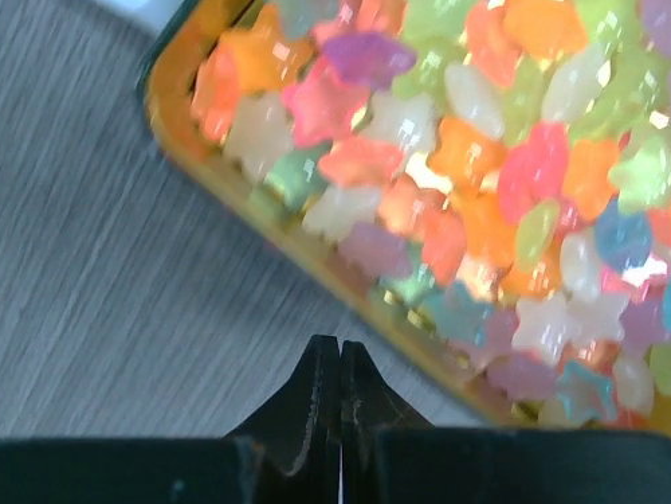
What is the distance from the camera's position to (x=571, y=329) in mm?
154

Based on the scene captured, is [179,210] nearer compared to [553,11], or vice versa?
[553,11]

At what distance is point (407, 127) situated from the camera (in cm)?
13.7

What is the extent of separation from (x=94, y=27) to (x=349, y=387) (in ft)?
0.357

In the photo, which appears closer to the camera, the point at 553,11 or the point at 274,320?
the point at 553,11

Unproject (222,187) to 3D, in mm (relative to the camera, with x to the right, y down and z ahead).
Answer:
(-29, -16, 137)

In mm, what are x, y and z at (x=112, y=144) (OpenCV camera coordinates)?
(-60, -29, 144)

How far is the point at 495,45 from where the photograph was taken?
13.0 centimetres

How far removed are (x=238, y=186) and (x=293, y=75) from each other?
31 millimetres

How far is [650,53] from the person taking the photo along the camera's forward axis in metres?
0.131

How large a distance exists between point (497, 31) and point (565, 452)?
120mm

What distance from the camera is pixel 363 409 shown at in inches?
3.51

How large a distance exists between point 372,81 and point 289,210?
3.9 cm

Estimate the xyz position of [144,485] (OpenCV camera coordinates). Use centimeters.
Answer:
(-1.2, 1.4, 3.2)

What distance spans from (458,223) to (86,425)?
13.5 cm

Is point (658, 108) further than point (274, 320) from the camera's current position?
No

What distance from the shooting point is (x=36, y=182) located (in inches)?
5.74

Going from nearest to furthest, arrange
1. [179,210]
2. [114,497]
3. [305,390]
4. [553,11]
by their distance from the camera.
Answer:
[114,497], [305,390], [553,11], [179,210]

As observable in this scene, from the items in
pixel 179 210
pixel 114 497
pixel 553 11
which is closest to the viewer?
pixel 114 497

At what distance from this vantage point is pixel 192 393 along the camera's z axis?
0.170 metres

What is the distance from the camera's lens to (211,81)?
133mm

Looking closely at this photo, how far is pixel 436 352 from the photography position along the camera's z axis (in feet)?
0.500

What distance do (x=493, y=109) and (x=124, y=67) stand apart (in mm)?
95
